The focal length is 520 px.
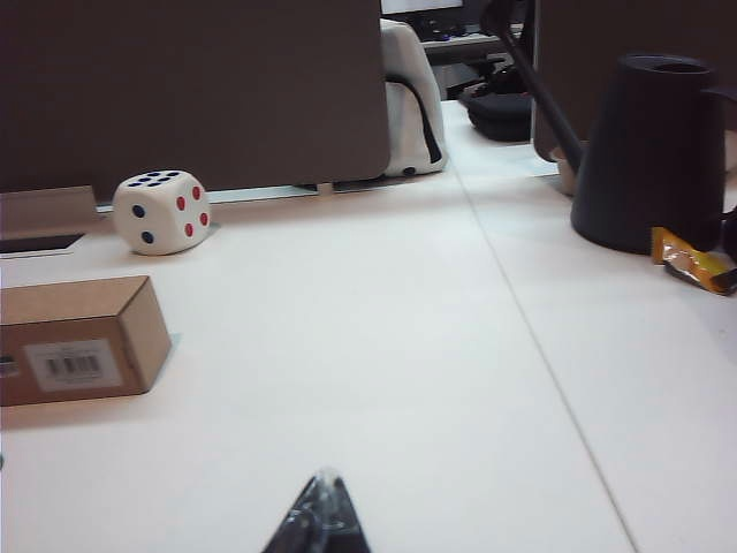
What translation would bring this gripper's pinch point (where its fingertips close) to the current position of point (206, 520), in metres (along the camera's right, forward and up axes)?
(-0.081, 0.186, -0.094)

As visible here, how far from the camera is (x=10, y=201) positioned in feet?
2.371

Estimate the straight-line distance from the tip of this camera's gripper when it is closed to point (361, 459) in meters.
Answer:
0.226

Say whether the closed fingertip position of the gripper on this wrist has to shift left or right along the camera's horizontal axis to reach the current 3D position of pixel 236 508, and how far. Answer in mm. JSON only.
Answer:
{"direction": "left", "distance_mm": 66}

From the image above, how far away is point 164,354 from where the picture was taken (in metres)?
0.420

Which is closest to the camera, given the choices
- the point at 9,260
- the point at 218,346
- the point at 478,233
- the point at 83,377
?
the point at 83,377

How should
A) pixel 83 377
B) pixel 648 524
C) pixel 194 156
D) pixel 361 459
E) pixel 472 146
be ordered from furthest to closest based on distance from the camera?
pixel 472 146, pixel 194 156, pixel 83 377, pixel 361 459, pixel 648 524

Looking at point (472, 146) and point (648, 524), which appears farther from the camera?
point (472, 146)

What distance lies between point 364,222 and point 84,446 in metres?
0.402

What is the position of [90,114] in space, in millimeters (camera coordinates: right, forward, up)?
(-383, 708, 216)

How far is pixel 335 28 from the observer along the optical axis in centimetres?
65.8

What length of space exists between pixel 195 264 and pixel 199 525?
356 mm

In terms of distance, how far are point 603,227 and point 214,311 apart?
39.0 cm

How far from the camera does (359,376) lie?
1.245ft

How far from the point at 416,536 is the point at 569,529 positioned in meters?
0.075

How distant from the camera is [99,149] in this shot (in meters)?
0.731

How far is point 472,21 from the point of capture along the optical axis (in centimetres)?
350.7

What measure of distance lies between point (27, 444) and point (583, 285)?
1.464 ft

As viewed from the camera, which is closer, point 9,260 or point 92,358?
point 92,358

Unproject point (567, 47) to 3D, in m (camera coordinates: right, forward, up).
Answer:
(0.241, 0.661, 0.285)

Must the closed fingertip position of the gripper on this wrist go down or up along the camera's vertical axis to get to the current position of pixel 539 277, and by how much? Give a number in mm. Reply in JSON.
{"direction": "up", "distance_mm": 35}

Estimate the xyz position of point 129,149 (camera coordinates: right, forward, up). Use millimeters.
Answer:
(-341, 731, 175)

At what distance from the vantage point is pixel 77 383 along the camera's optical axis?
378 mm

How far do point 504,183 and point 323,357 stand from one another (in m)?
0.451

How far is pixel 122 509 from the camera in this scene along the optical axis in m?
0.292

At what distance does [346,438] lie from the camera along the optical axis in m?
0.326
